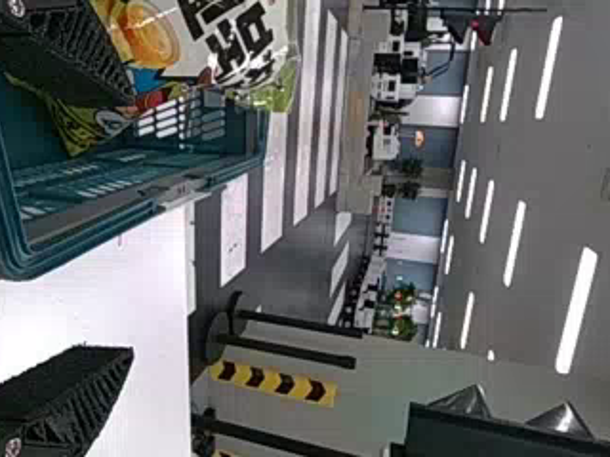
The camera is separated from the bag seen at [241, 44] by 302 mm.
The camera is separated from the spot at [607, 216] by 3541 mm.
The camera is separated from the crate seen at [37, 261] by 160 mm.
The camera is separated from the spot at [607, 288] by 3385 mm.
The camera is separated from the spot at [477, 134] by 10342 mm.
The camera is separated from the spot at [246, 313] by 2910 mm.
